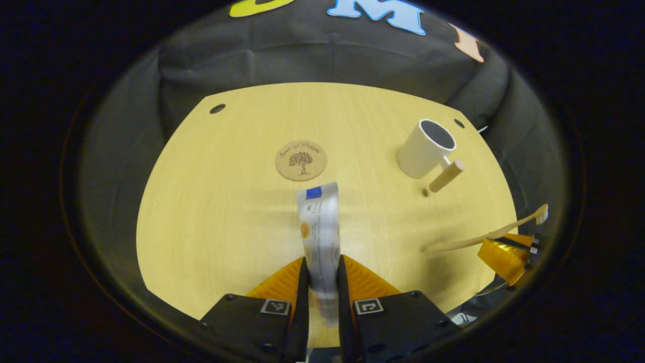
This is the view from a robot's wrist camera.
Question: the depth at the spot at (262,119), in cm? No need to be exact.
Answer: I'd estimate 36 cm.

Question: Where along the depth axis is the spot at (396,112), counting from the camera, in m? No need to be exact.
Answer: 0.41 m from the camera.

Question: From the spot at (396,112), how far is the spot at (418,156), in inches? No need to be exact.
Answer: Roughly 10 in.

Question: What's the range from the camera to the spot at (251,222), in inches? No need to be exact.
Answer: That's 9 in.

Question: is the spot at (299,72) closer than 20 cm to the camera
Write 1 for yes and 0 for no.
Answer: 0

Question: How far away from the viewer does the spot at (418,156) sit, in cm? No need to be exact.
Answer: 25 cm from the camera.

